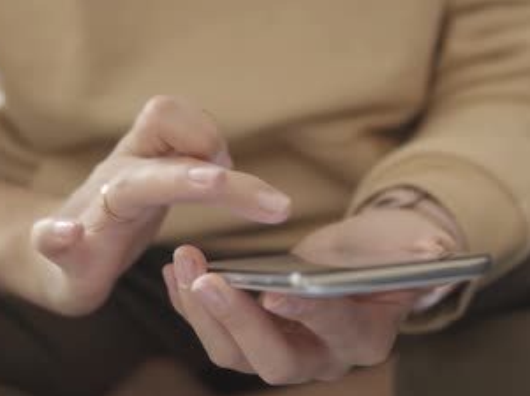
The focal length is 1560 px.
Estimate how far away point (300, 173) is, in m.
1.102
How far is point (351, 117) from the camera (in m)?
1.096
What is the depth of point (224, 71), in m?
1.056
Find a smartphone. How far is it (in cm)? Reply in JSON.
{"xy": [344, 275], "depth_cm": 75.4}
